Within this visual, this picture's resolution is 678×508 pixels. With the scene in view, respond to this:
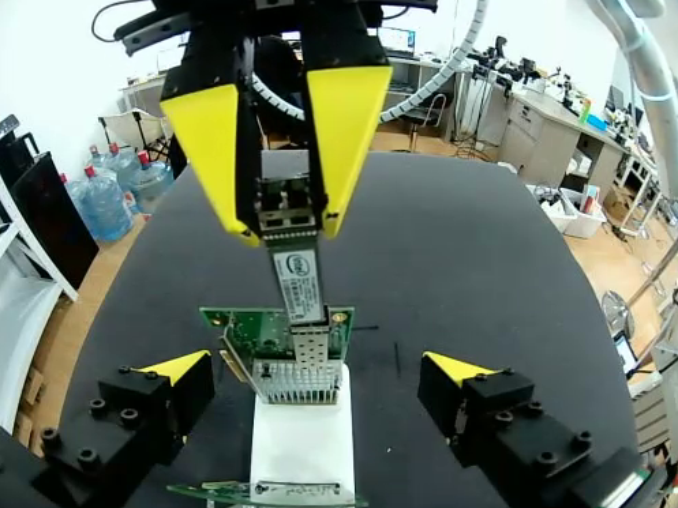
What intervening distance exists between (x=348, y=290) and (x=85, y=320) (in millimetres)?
1447

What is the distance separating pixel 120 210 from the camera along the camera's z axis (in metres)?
1.319

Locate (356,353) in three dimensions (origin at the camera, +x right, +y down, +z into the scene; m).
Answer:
(0.017, 0.093, 0.256)

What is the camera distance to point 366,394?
0.749 feet

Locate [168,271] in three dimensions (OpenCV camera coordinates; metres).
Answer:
(-0.209, 0.022, 0.308)

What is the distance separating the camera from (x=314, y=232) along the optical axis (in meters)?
0.085

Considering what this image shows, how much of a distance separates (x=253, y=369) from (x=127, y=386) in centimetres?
9.2

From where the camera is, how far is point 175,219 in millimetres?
377

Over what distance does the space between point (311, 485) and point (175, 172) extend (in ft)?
6.804

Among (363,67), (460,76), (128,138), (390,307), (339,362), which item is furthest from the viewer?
(460,76)

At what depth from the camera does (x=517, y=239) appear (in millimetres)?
383

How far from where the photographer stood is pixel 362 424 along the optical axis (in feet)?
0.686

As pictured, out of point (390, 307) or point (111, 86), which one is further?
point (111, 86)

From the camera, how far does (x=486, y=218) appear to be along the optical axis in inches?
16.21

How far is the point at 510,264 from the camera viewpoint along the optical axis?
344 mm

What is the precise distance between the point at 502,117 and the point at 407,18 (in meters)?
1.259

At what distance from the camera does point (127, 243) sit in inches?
54.03

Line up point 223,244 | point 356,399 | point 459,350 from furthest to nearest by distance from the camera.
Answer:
point 223,244 → point 459,350 → point 356,399

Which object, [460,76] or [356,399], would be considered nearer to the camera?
[356,399]

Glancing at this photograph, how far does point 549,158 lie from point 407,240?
1.829m

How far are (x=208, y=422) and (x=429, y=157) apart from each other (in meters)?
0.569

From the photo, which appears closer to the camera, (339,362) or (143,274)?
(339,362)

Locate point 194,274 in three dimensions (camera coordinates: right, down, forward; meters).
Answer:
(-0.170, 0.025, 0.308)
